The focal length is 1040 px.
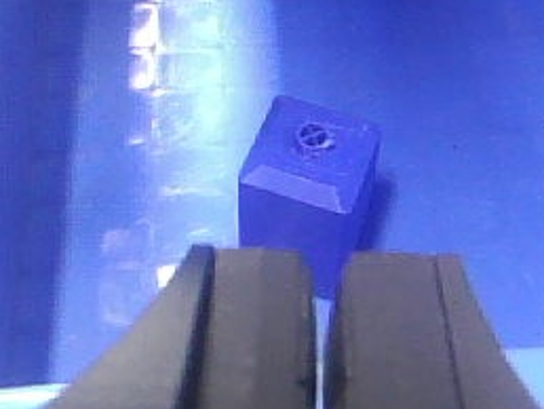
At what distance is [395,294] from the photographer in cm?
10.6

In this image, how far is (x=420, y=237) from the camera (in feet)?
1.506

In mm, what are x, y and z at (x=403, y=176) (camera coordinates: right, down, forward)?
(61, -13, 479)

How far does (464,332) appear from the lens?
0.100 m

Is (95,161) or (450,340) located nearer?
(450,340)

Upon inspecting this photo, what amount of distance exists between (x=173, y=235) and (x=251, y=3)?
152mm

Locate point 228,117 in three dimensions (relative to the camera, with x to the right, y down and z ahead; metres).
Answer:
(-0.021, -0.042, 0.500)

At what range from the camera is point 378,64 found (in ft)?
1.710

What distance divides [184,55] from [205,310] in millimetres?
430

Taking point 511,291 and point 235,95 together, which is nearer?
point 511,291

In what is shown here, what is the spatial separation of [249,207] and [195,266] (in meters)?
0.289

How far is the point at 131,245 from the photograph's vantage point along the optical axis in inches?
17.97

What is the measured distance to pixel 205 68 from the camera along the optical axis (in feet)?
1.704

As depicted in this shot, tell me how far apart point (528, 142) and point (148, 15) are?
20.5 centimetres

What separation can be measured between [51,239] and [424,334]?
0.375 m

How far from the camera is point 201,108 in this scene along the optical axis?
504 millimetres

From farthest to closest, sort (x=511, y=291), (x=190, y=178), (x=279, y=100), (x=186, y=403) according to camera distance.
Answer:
(x=190, y=178) > (x=511, y=291) > (x=279, y=100) > (x=186, y=403)

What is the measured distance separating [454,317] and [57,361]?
341mm

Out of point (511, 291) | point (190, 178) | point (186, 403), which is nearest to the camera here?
point (186, 403)

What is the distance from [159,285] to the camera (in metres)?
0.443

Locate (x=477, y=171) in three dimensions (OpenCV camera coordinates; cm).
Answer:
(9.5, -1.5, 48.1)

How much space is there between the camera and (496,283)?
0.446m

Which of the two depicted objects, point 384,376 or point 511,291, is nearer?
point 384,376
